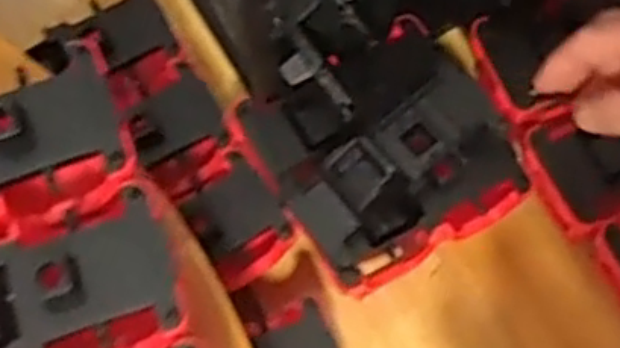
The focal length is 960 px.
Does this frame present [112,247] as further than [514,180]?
No

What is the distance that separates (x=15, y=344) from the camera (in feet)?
1.442

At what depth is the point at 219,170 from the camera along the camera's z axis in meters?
0.678

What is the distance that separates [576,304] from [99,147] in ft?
1.325

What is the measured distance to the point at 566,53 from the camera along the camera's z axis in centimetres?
49.2

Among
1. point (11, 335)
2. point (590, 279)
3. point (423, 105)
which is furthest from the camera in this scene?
point (590, 279)

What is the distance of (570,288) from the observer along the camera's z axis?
28.29 inches

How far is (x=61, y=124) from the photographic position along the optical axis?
0.480m

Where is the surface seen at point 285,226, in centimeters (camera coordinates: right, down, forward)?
(-1.6, 3.6, 64.8)

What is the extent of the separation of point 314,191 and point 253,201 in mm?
42

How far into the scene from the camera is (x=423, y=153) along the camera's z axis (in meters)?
0.643

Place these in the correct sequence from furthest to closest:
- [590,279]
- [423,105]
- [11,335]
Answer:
[590,279]
[423,105]
[11,335]

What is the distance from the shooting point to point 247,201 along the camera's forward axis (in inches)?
25.83

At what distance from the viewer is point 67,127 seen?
1.575 feet

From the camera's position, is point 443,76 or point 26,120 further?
point 443,76

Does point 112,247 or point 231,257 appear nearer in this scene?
point 112,247

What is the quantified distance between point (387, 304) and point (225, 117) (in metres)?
0.188

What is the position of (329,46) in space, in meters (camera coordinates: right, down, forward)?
(0.014, -0.092, 0.689)

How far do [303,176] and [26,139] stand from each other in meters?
0.229

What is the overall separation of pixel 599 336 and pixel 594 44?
1.008ft

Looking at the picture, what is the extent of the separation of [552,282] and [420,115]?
7.00 inches

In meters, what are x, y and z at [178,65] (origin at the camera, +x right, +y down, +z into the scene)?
(-0.095, -0.078, 0.689)

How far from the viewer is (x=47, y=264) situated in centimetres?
43.3
